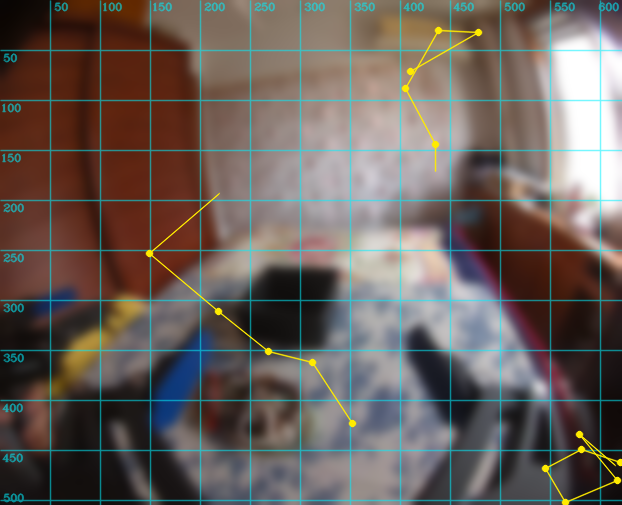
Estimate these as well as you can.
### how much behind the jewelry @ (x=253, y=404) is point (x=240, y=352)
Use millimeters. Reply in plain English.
Point (x=240, y=352) is 96 millimetres farther back.

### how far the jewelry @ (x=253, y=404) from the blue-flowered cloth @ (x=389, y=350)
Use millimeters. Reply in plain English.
Just about 182 millimetres.

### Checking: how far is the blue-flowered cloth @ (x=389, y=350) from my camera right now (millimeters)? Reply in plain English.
The blue-flowered cloth @ (x=389, y=350) sits about 287 millimetres away.

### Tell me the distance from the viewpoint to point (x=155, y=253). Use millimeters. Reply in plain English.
It's about 990 millimetres away.

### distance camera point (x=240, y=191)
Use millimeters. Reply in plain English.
About 2243 millimetres.

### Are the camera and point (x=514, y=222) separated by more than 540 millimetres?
yes

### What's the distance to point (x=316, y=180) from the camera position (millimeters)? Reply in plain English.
Roughly 2086 millimetres from the viewpoint.

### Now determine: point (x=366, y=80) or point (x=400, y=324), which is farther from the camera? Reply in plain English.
Point (x=366, y=80) sits farther back.

